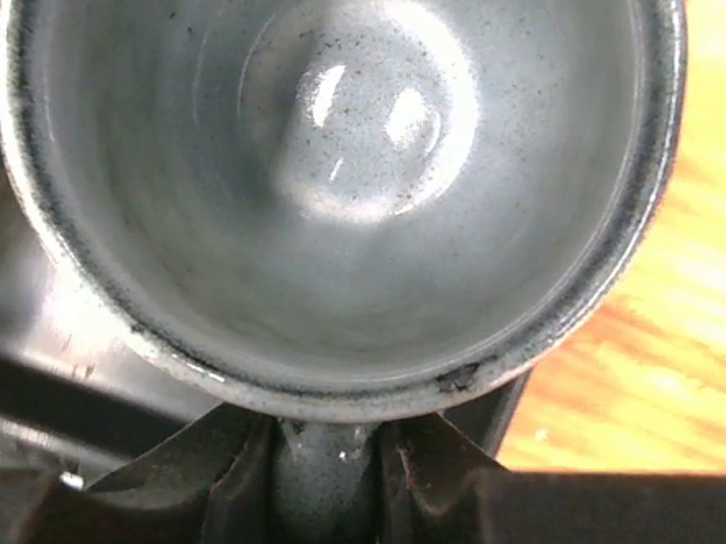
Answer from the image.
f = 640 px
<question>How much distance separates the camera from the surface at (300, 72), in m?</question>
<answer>0.117</answer>
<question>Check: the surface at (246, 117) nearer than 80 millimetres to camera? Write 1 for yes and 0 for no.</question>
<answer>0</answer>
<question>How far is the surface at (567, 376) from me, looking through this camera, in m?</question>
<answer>0.224</answer>
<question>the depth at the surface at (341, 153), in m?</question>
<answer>0.118</answer>
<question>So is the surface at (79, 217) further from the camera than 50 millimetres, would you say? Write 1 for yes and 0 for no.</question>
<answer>1</answer>
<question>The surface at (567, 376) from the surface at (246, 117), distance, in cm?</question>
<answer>15.6</answer>
